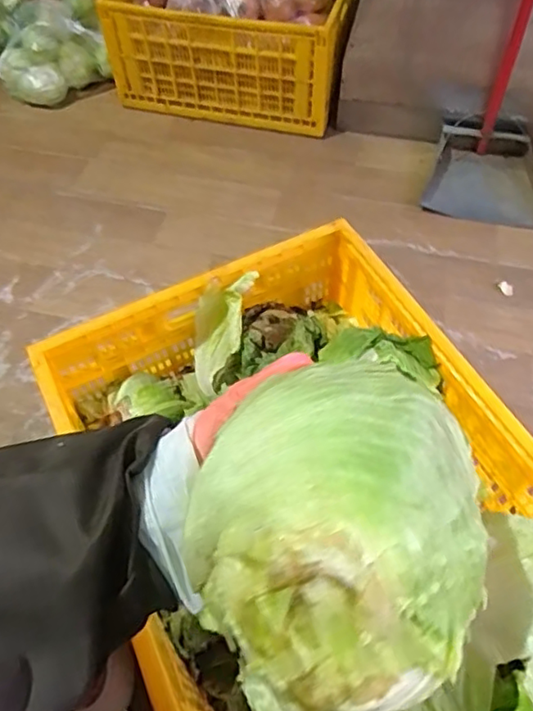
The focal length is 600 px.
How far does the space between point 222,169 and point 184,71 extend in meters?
0.278

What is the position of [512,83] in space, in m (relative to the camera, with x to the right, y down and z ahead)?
(0.568, -0.626, 1.311)

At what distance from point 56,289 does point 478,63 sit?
111.6 centimetres

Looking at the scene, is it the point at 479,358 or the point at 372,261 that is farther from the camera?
the point at 479,358

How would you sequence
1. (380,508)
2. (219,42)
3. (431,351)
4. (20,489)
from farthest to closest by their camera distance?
(219,42)
(431,351)
(20,489)
(380,508)

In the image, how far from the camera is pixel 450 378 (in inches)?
23.61

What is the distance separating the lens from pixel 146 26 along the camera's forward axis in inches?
57.47

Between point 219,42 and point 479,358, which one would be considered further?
point 219,42

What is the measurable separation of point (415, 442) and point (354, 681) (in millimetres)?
78

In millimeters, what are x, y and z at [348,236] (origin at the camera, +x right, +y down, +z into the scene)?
(93, -136, 665)

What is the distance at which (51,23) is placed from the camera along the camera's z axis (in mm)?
1790

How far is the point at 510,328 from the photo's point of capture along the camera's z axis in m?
1.143

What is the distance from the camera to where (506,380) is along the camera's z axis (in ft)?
3.541

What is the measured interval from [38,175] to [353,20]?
88.2cm

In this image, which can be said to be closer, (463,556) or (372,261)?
(463,556)

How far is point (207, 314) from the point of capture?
0.693m

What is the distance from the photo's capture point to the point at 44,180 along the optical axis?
1504 millimetres

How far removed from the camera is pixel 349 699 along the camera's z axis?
0.205 metres

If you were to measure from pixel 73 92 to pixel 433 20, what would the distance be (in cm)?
108.7

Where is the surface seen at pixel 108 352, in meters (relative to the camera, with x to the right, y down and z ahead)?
(-0.176, -0.005, 0.667)

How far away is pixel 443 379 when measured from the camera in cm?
60.5

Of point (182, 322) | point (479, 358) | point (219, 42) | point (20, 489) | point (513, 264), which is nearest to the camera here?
point (20, 489)

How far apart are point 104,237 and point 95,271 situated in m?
0.112
